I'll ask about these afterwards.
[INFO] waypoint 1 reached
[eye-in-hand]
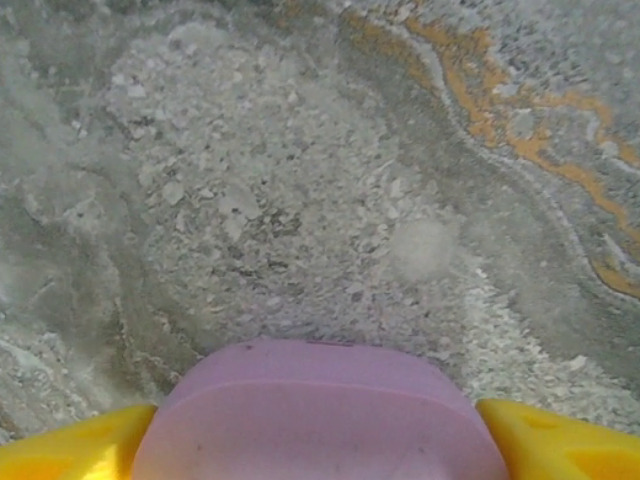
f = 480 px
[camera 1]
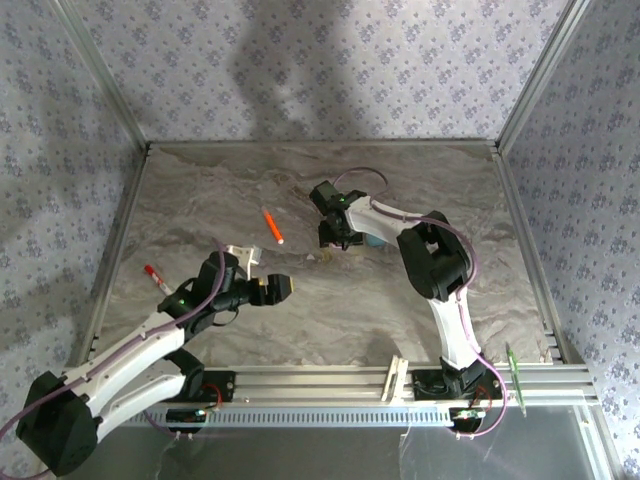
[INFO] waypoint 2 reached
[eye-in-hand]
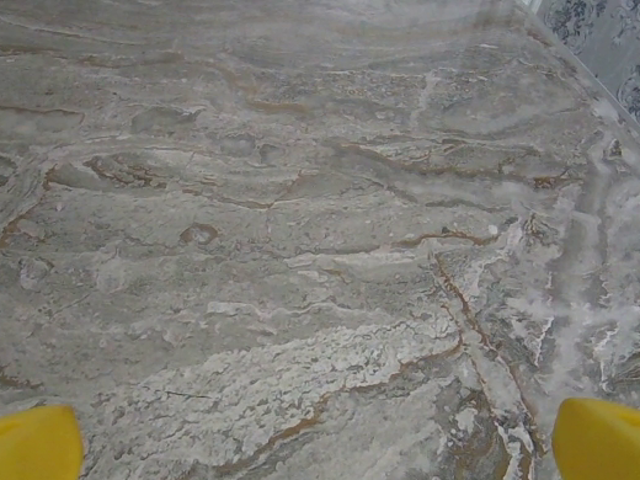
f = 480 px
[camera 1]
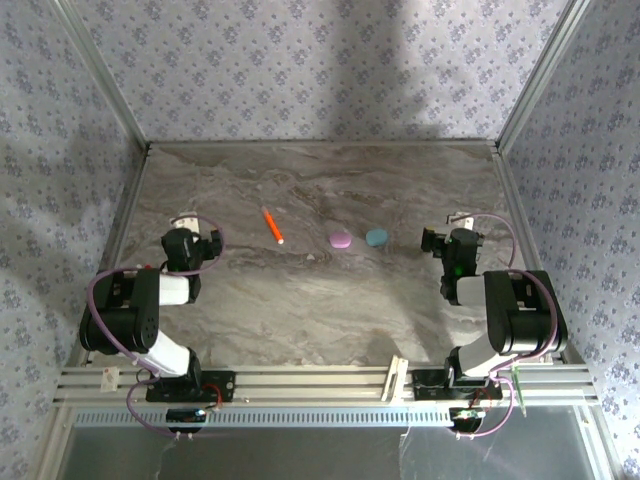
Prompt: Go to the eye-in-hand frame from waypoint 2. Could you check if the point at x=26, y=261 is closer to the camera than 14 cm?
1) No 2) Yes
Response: 1

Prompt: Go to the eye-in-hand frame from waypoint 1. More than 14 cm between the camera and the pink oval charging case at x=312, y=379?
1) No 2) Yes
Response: 1

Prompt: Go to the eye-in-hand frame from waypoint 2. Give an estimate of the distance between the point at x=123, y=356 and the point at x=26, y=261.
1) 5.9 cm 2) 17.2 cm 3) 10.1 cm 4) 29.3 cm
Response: 1

